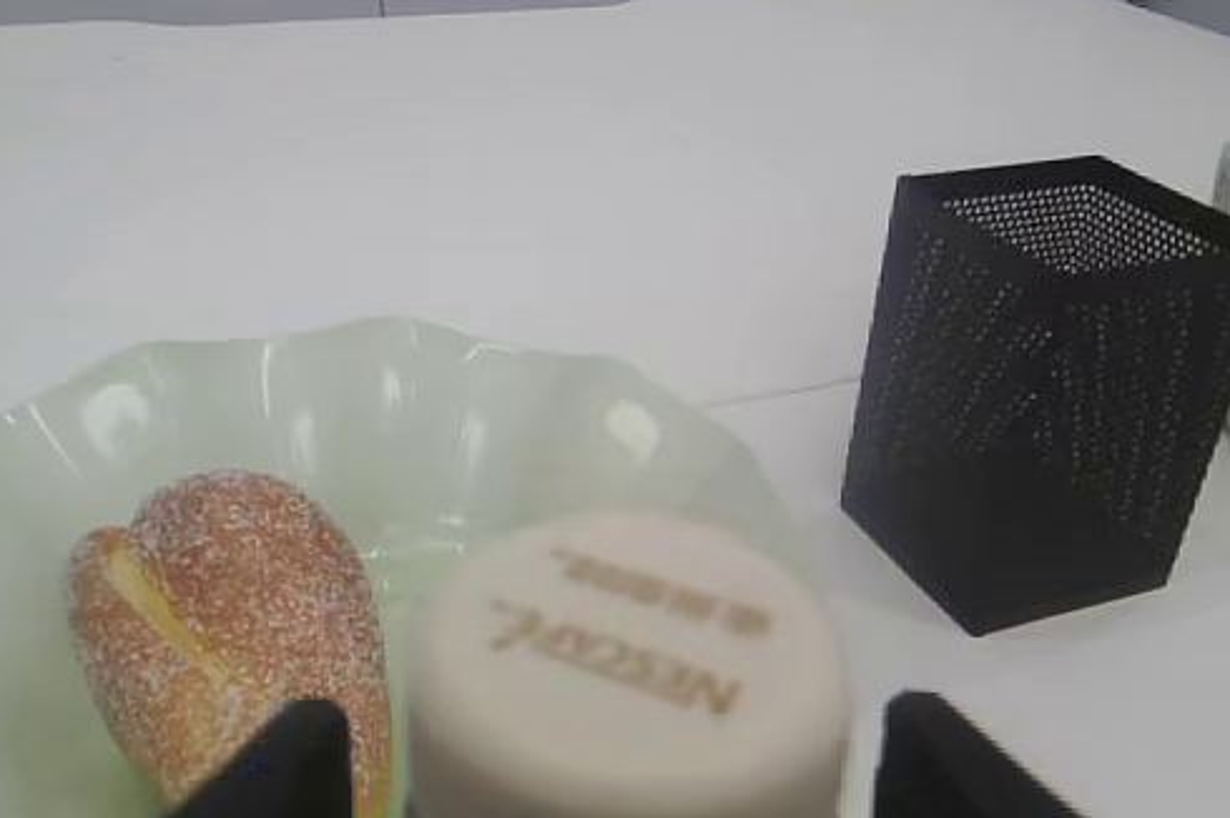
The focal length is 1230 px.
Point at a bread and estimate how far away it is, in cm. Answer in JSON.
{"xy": [224, 628], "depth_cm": 24.9}
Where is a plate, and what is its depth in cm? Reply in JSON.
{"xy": [412, 422], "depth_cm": 36.6}
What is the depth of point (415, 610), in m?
0.34
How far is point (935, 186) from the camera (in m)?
0.34
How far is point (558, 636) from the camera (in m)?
0.09
